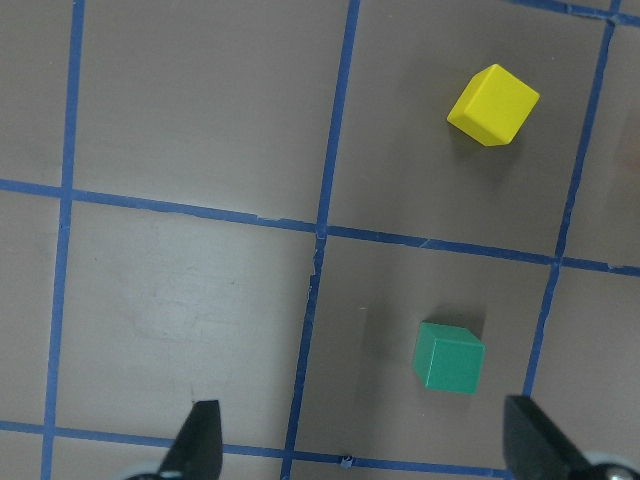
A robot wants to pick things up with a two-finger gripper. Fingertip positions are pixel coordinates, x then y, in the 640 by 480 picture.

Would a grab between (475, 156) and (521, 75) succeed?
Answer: Yes

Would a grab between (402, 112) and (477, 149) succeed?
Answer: No

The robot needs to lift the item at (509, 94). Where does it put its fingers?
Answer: [[453, 85], [522, 129]]

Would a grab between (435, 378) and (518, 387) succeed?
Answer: No

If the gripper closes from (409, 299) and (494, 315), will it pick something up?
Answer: No

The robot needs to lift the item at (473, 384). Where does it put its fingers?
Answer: [[435, 393], [461, 313]]

